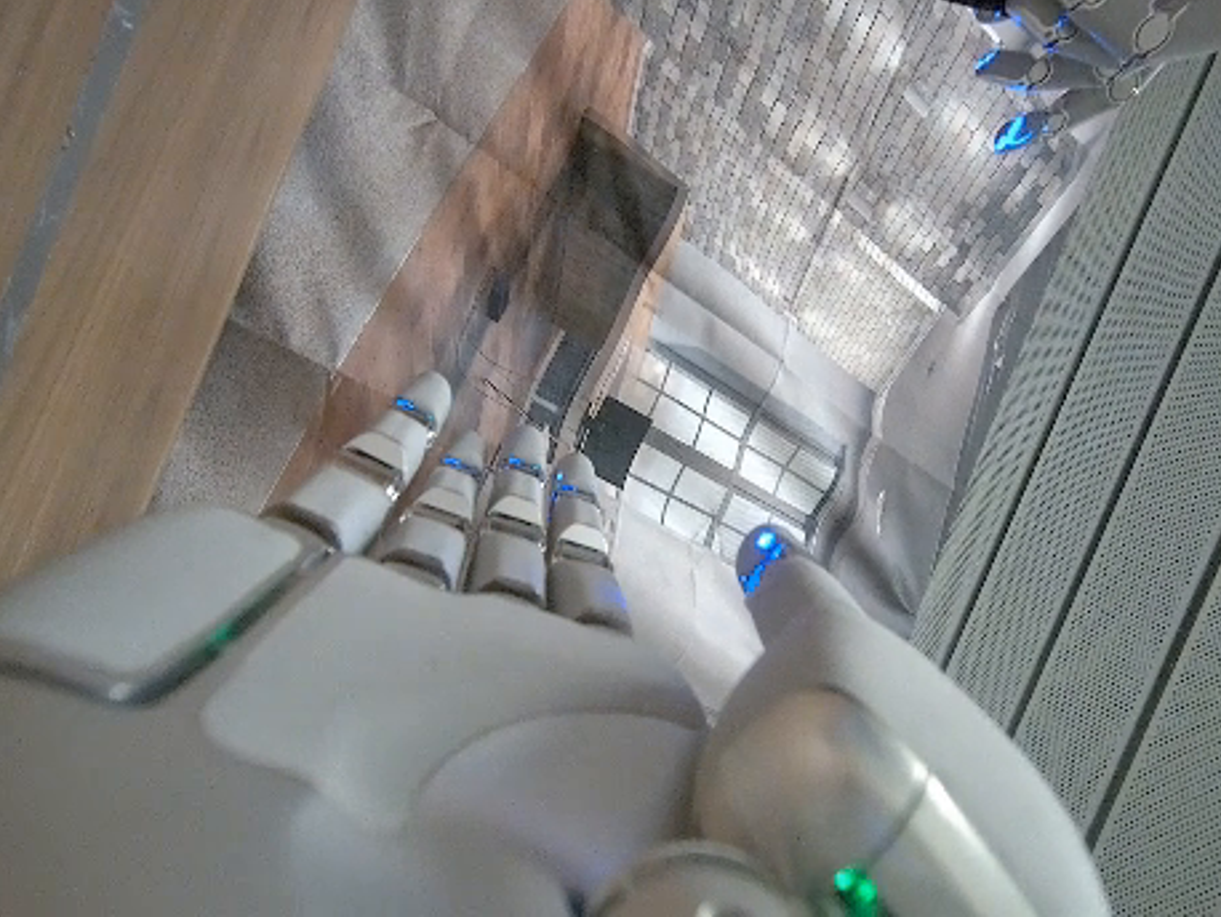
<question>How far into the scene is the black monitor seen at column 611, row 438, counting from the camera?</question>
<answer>approximately 60.4 cm</answer>
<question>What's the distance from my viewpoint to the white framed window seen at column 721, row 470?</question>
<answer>approximately 65.1 cm</answer>
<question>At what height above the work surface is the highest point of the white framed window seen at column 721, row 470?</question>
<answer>approximately 57.9 cm</answer>
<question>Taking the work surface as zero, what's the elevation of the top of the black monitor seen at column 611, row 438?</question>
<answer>approximately 35.7 cm</answer>
